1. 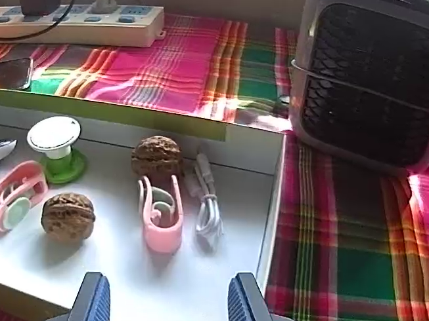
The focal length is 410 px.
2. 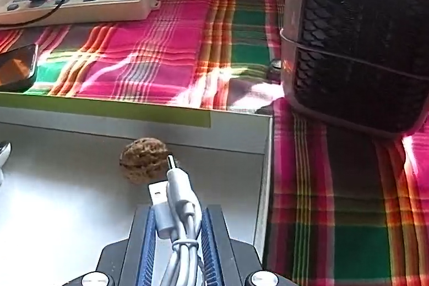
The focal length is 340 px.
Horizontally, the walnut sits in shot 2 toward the left.
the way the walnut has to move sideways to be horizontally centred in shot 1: right.
